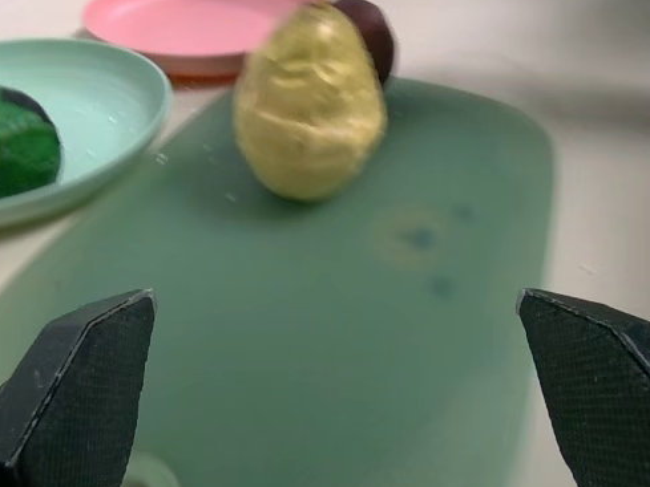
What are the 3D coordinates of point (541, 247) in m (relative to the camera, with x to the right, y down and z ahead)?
(0.098, 0.002, 0.246)

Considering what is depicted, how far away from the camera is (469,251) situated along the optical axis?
0.785 ft

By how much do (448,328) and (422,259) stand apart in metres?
0.039

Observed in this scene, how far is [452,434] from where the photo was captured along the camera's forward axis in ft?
0.564

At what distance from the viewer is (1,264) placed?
221 mm

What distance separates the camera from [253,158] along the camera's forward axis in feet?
0.762

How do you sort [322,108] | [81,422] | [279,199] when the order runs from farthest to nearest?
[279,199]
[322,108]
[81,422]

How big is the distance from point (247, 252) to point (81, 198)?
91mm

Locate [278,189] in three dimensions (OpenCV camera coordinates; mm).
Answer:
(-21, -25, 239)

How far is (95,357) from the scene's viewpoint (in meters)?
0.072

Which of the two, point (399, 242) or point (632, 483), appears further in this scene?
point (399, 242)

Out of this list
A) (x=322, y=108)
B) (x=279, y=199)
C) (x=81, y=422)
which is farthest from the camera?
(x=279, y=199)

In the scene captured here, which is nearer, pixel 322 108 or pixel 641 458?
pixel 641 458

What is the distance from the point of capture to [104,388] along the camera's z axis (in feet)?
0.241

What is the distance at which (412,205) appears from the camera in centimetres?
26.2

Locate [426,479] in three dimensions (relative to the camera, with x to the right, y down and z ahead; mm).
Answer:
(31, 72, 160)

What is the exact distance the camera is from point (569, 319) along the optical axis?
87mm

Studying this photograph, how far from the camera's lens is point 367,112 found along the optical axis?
23.2 centimetres

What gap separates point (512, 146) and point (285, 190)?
0.477 feet

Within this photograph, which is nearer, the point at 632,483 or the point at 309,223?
the point at 632,483

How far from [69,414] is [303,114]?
17.1 cm

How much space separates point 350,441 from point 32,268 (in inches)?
6.06
